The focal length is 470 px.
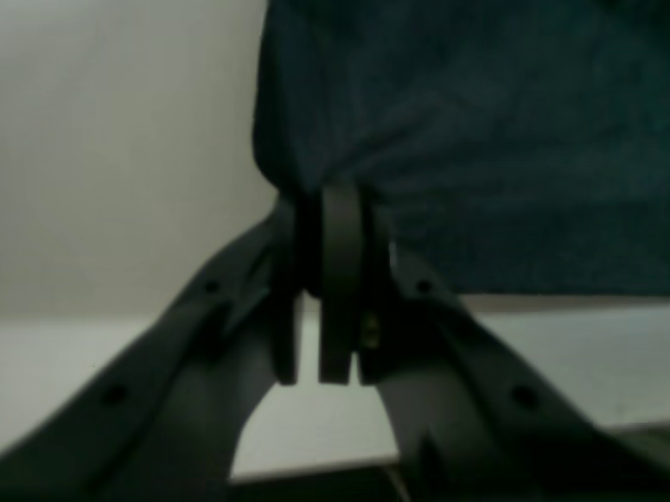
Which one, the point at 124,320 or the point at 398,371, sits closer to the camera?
the point at 398,371

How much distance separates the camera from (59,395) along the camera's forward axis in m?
0.215

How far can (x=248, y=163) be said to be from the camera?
0.232 m

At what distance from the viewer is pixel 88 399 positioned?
0.061m

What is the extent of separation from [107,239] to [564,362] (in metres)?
0.240

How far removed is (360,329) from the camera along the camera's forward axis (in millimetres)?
101

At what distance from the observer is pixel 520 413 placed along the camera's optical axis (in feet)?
0.200

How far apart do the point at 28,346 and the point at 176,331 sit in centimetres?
18.6

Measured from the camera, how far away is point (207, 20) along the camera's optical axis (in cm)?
23.1

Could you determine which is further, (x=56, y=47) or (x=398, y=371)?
(x=56, y=47)

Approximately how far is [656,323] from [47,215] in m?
0.320

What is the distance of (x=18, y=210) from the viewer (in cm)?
21.5

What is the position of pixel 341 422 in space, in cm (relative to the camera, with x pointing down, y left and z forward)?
(8.3, -0.3, 23.0)

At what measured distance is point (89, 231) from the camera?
0.721ft

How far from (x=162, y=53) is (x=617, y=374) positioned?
29.1 cm

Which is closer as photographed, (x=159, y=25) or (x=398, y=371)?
(x=398, y=371)

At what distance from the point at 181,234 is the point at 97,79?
8.5 cm

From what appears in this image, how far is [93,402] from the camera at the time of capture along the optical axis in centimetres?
6.1

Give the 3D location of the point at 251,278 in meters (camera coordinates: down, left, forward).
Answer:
(0.005, 0.016, 0.090)

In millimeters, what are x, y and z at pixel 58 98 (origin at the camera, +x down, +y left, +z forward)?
(-73, 132, 219)
